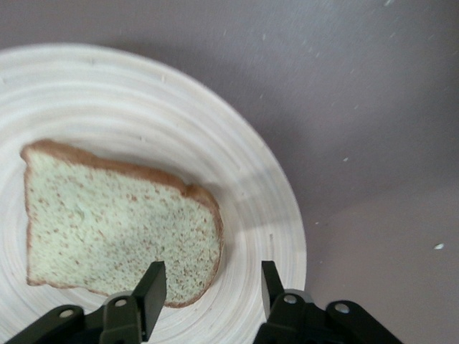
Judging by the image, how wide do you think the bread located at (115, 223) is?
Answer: 13.9 cm
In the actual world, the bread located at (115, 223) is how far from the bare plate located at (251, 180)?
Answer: 9.9 cm
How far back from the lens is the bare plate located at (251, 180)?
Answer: 17.9 cm
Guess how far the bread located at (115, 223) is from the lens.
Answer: 19.3 cm
